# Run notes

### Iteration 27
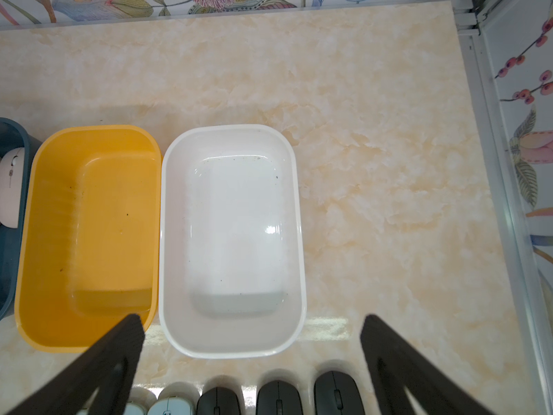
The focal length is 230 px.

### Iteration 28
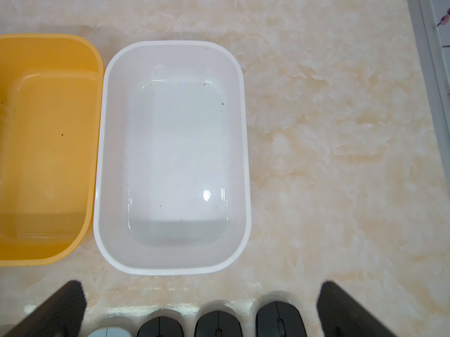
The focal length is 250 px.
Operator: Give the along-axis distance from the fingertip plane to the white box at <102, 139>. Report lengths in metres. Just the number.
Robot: 0.186

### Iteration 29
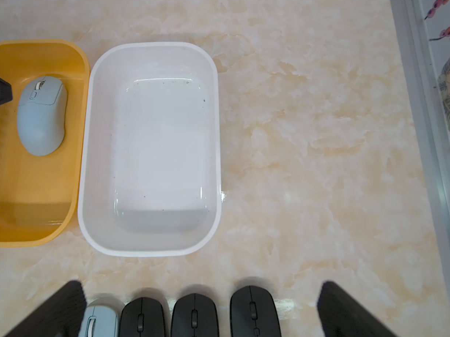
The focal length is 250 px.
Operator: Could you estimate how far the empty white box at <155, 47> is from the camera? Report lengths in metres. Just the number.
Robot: 0.323
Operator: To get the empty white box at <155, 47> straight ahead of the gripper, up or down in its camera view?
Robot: up

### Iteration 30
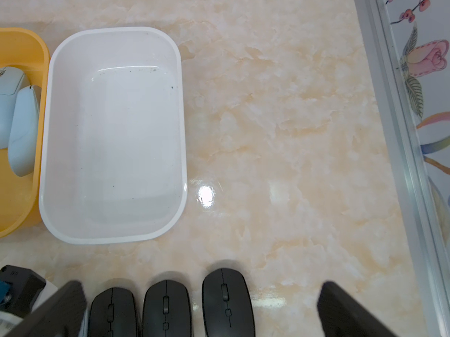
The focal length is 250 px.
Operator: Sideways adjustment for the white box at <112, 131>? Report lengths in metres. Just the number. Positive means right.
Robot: -0.129
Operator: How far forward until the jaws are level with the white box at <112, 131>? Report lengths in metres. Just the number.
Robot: 0.268

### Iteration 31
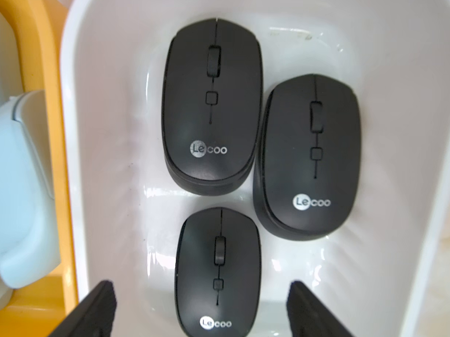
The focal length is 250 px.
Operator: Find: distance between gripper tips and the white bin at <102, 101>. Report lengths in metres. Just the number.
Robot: 0.097
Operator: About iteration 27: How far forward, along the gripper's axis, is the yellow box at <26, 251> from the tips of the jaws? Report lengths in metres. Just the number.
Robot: 0.151
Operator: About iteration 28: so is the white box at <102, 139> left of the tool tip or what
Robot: Yes.
